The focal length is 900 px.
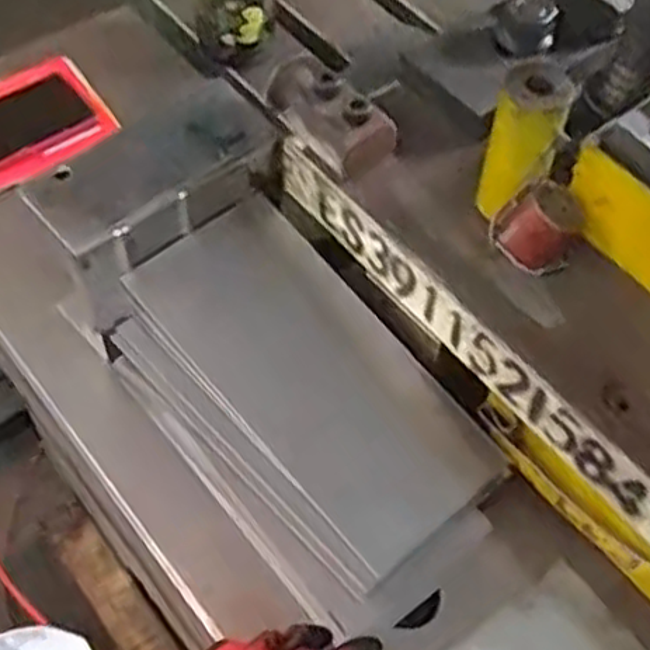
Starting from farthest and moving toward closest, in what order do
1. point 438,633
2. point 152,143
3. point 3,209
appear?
1. point 3,209
2. point 152,143
3. point 438,633

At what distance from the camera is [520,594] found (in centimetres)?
56.8

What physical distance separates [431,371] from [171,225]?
0.202 metres

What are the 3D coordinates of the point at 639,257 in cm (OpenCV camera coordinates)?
(18.8, -4.0, 53.7)

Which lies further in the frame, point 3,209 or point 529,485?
point 3,209

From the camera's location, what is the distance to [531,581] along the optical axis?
572 mm

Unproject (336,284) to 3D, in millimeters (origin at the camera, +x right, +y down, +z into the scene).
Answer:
(8, -28, 626)

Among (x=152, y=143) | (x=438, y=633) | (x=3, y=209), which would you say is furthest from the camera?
(x=3, y=209)

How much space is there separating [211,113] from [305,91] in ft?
0.210

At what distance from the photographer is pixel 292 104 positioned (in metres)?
0.621

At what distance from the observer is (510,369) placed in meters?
0.540

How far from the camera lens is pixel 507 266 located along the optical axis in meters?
0.553

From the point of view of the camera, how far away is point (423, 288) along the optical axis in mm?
576

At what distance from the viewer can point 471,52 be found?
2.099 feet

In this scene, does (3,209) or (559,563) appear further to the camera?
(3,209)

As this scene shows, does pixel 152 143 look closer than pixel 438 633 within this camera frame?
No

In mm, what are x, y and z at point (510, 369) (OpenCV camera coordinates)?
(112, 27, 540)

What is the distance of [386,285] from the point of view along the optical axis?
0.605 m

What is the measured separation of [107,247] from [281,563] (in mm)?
227

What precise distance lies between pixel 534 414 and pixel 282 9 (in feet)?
1.592

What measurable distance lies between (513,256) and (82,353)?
414mm

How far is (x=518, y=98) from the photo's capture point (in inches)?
20.23

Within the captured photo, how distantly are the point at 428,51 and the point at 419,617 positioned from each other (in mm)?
384
